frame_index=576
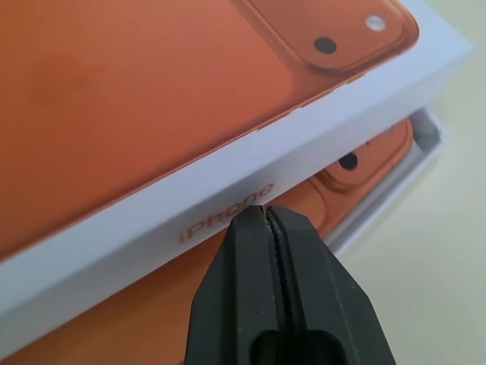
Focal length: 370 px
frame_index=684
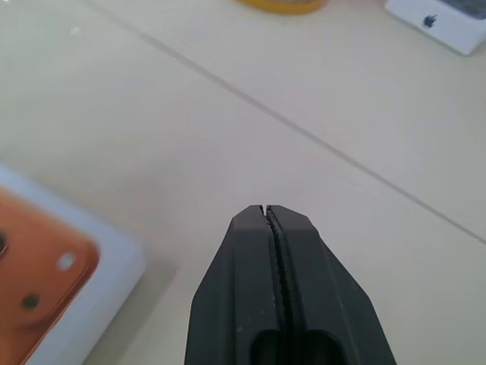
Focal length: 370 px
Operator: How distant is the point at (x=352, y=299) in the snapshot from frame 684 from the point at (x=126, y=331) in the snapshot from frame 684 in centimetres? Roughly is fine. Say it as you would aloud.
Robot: fourteen centimetres
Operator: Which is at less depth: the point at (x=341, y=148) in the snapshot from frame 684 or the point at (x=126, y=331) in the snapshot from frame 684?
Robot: the point at (x=126, y=331) in the snapshot from frame 684
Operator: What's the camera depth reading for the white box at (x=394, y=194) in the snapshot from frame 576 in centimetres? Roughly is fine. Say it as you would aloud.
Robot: fourteen centimetres
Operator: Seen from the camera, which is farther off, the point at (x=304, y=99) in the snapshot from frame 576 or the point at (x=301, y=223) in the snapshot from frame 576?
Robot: the point at (x=304, y=99) in the snapshot from frame 576
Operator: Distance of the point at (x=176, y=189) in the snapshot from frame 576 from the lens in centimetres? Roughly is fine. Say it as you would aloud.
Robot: eight centimetres
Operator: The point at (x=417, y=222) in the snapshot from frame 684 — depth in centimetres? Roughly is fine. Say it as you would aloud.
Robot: twenty-five centimetres
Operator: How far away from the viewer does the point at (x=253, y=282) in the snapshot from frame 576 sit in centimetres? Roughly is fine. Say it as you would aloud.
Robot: six centimetres
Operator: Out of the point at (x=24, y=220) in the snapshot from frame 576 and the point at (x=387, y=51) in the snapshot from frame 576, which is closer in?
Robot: the point at (x=24, y=220) in the snapshot from frame 576
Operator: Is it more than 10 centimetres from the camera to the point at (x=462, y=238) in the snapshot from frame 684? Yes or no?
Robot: yes
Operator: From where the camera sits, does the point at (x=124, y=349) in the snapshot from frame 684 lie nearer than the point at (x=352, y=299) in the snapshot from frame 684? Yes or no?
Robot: no
